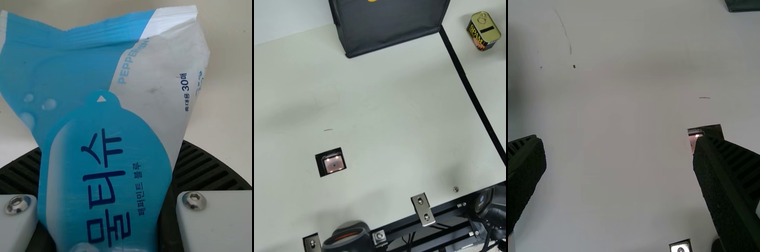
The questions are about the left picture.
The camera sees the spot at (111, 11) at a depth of 11.9 centimeters.
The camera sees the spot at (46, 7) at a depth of 11.5 centimeters.
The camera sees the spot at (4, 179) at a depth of 7.8 centimeters.
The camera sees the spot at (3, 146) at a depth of 12.6 centimeters.
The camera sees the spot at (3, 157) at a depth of 12.7 centimeters.
